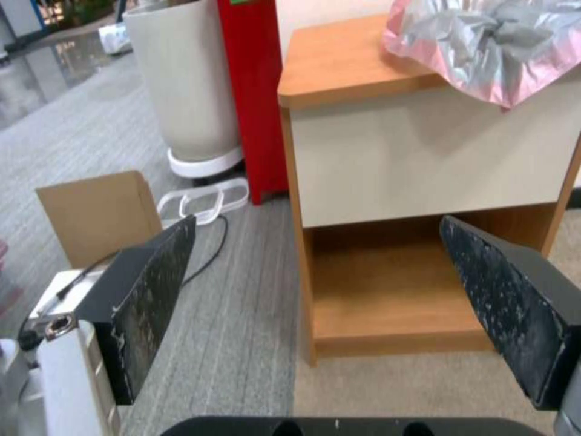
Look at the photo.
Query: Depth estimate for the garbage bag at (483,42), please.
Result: 32.5 cm
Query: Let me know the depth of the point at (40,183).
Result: 139.2 cm
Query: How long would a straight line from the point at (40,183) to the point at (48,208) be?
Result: 74.9 cm
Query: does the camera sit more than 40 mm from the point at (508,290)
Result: yes
